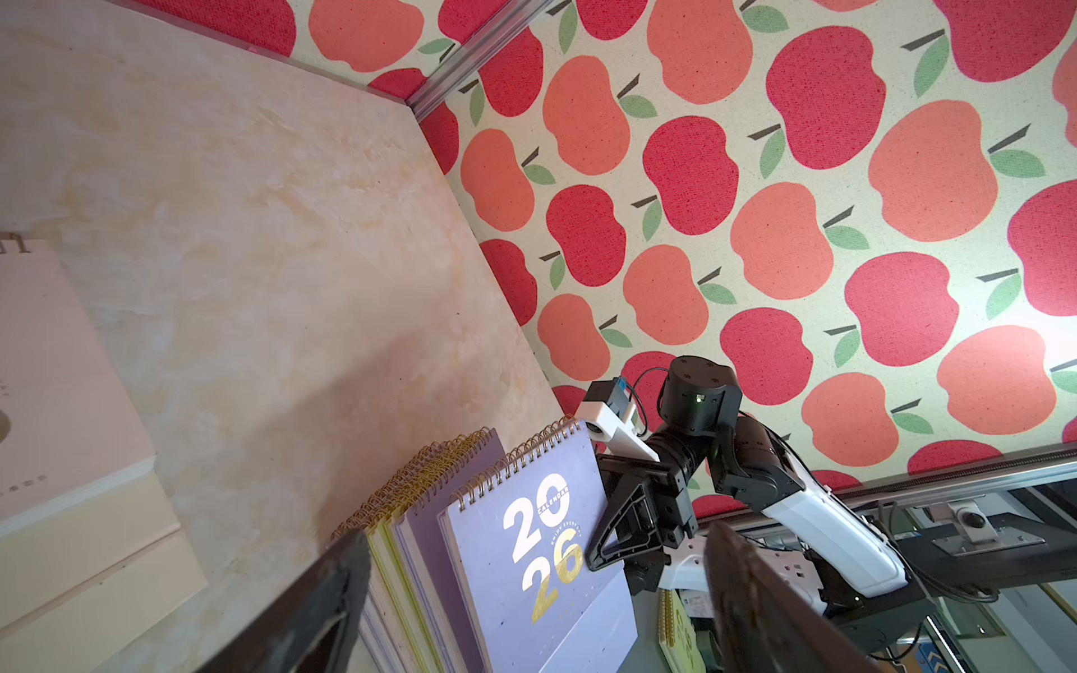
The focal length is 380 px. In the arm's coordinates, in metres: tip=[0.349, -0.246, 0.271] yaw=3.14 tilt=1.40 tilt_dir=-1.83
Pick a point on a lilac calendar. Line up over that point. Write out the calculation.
Lilac calendar: pixel (551, 613)
Going straight down, the gripper lands at: (130, 644)
Error right in the picture ≈ 0.204 m
Error up in the picture ≈ 0.029 m
Picture right, in the arm's axes = (cos(yaw), sin(yaw)) = (cos(3.14), sin(3.14)) = (-1.000, 0.002)
Picture up, in the arm's axes = (-sin(yaw), cos(yaw)) = (-0.002, -1.000)
Move = error right * picture right + error up * picture up = 0.204 * (-1.000, 0.002) + 0.029 * (-0.002, -1.000) = (-0.204, -0.029) m
New position = tip + move = (0.349, -0.246) + (-0.204, -0.029) = (0.145, -0.275) m
Distance to move = sqrt((-0.204)^2 + (-0.029)^2) = 0.206 m
Lined up already (within 0.02 m)? 0.206 >= 0.02, so no
